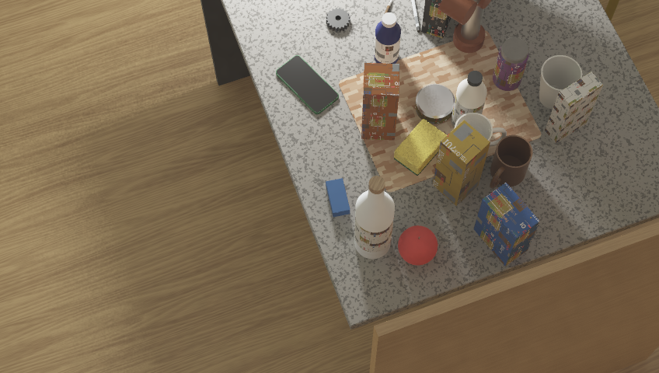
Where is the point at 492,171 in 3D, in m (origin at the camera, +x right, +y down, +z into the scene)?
(0.344, -0.032, 2.402)

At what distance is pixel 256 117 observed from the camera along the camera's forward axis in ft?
11.16

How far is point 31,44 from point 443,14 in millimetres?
1569

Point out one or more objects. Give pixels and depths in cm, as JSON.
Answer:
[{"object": "box", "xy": [380, 101], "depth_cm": 228.9}, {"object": "bottle", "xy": [374, 220], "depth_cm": 216.4}]

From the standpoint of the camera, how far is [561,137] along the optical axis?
7.994 ft

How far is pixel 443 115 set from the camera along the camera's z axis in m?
2.44

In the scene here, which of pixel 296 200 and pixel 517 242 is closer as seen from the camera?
pixel 517 242

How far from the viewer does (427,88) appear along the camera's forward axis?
2461mm

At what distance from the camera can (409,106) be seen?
8.146ft

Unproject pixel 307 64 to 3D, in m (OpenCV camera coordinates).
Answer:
(-0.049, -0.272, 2.521)

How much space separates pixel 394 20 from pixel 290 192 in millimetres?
1018

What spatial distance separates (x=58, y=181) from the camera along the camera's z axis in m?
3.32

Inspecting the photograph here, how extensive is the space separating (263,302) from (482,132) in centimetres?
101.8

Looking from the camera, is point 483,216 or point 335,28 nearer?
point 483,216

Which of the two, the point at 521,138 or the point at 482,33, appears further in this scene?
the point at 482,33

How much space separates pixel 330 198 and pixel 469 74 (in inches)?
15.20

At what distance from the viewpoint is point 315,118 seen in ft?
8.12

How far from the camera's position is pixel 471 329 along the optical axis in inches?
81.09
